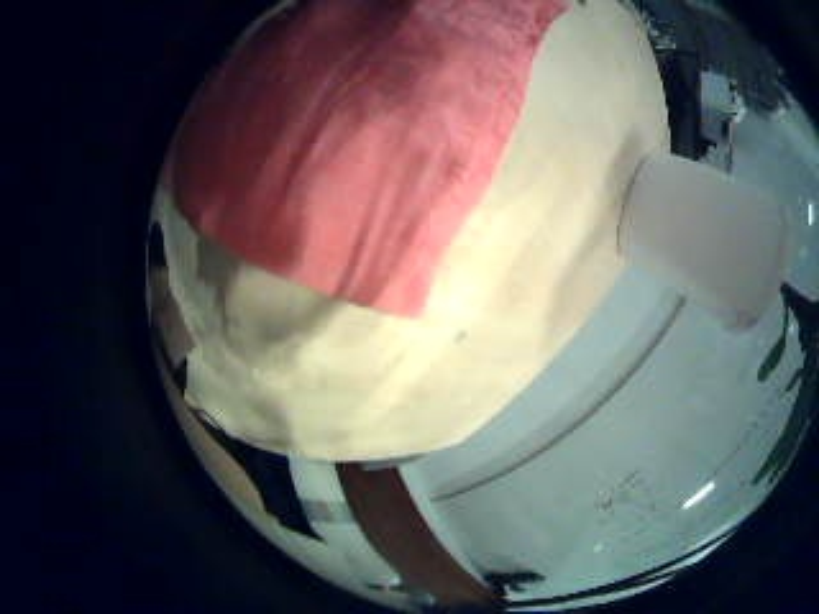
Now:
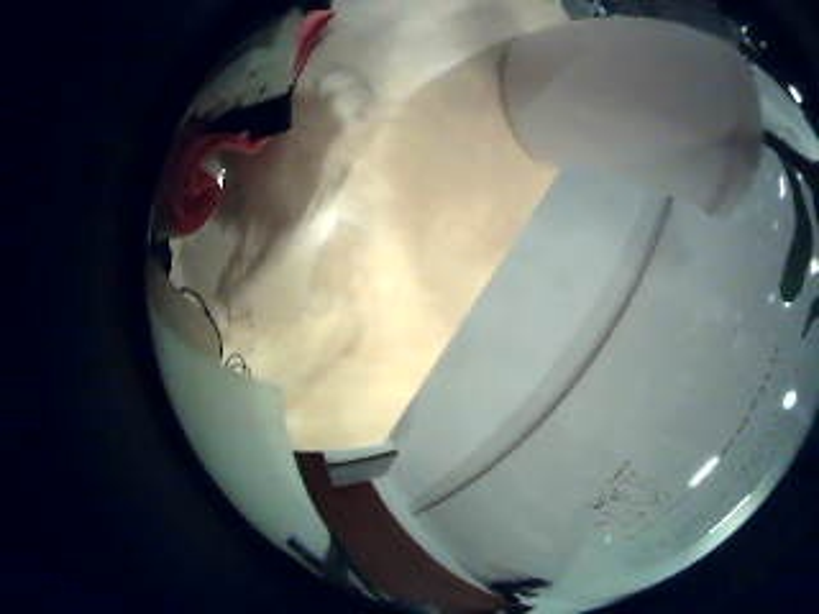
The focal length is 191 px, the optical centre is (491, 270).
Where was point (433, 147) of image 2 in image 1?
[578, 274]
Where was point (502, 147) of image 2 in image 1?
[609, 258]
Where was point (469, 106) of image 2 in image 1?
[602, 241]
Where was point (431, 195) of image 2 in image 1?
[567, 301]
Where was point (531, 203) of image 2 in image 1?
[611, 282]
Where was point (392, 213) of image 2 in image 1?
[547, 316]
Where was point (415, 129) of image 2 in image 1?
[574, 267]
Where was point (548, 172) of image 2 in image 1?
[627, 258]
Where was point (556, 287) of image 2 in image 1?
[602, 317]
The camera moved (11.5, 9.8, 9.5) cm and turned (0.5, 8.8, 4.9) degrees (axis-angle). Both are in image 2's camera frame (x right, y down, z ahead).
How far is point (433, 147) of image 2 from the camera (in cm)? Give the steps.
In image 1: (578, 274)
Lens distortion: too large to triangulate
Estimated depth ~ 13.3 cm
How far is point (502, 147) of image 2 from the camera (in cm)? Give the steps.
In image 1: (609, 258)
Lens distortion: too large to triangulate
Estimated depth ~ 17.5 cm
